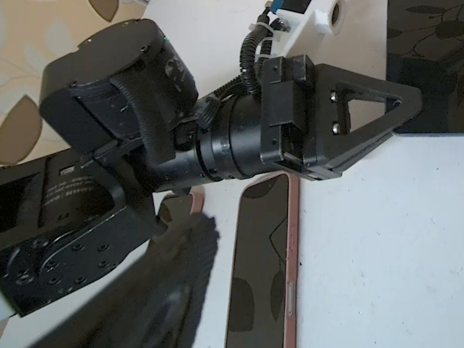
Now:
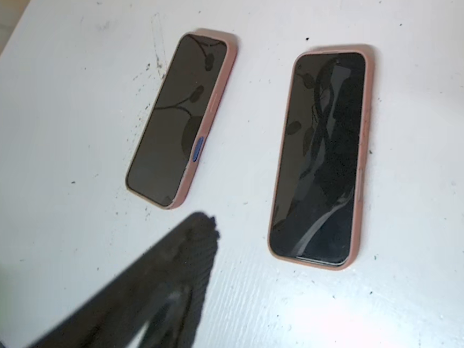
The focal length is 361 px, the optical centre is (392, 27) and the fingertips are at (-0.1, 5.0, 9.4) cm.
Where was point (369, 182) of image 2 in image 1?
[301, 293]
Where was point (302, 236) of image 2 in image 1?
out of view
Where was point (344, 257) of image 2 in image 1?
out of view
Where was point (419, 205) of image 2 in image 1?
[339, 305]
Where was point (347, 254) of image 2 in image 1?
out of view
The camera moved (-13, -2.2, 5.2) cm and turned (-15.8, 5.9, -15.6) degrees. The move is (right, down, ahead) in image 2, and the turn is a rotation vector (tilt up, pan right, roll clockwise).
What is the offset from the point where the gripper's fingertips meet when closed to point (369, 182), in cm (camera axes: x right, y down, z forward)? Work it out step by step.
Match in image 1: (301, 293)
Lens distortion: small
Without the rotation = (301, 293) rotated by (15.8, -5.9, 15.6) degrees = (226, 136)
Shift in x = 226 − 369 = -143 px
Pixels from centre = 226 − 392 = -166 px
Depth = (focal length × move right − pixels from centre × move ahead) ÷ shift = (361 × (-13) − (-166) × 5.2) ÷ (-143) = (-4693 − (-863.2)) ÷ (-143) = -3829.8 ÷ (-143) = 26.8 cm
Right of the camera ≈ -1.7 cm
Down from the camera ≈ 10.7 cm
From the fingertips = (right, down, depth) − fingertips = (-1.7, 10.7, 26.8) − (-0.1, 5.0, 9.4) = (-1.6, 5.7, 17.4) cm
If I closed now, would that point be between the fingertips? no
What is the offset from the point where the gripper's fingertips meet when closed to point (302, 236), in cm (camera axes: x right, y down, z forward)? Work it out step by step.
Match in image 1: out of view, so can't triangulate
Depth by eye ≈ 26.6 cm
Right of the camera ≈ -6.7 cm
Down from the camera ≈ 14.5 cm
From the fingertips = (right, down, depth) − fingertips = (-6.7, 14.5, 26.6) − (-0.1, 5.0, 9.4) = (-6.6, 9.5, 17.2) cm
If I closed now, would that point be between the fingertips? no
